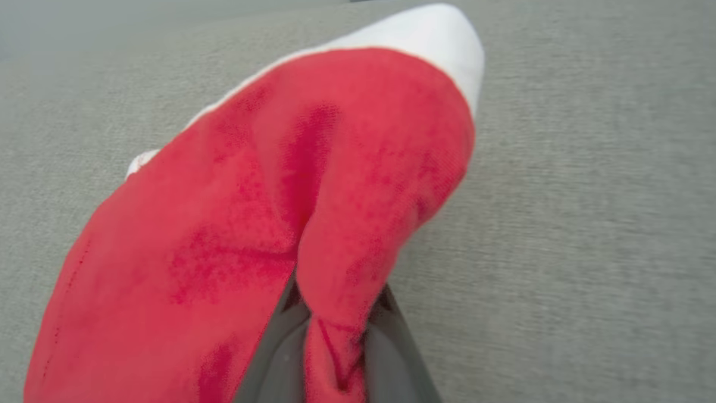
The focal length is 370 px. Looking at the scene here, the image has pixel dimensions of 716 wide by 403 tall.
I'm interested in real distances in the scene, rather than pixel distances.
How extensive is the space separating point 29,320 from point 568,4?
1.077ft

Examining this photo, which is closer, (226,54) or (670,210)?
(670,210)

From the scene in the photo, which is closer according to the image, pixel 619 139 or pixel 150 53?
pixel 619 139

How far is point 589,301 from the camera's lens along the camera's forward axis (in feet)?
0.424

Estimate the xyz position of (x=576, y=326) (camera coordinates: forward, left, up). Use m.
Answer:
(0.126, -0.071, -0.041)

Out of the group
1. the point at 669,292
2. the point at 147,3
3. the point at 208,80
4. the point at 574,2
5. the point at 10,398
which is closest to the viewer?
the point at 669,292

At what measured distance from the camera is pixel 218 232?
111mm

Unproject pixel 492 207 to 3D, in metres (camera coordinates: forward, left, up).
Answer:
(0.152, -0.052, -0.003)

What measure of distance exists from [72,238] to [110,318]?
0.379 feet

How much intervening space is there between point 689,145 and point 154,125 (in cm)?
26.3

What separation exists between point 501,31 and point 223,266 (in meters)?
0.188

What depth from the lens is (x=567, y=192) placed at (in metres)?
0.150

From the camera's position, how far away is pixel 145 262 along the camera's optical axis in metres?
0.113

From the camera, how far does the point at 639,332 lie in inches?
4.81

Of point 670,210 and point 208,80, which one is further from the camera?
point 208,80

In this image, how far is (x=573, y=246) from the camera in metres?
0.139

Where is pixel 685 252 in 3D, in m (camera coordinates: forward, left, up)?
(0.131, -0.109, -0.017)

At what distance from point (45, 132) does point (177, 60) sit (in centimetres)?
11.3

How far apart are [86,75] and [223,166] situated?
266 mm

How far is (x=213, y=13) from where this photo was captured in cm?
61.4

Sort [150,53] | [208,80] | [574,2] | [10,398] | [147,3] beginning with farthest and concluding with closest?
1. [147,3]
2. [150,53]
3. [208,80]
4. [574,2]
5. [10,398]

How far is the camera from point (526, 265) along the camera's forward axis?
138 mm

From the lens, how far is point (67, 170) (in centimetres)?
22.4
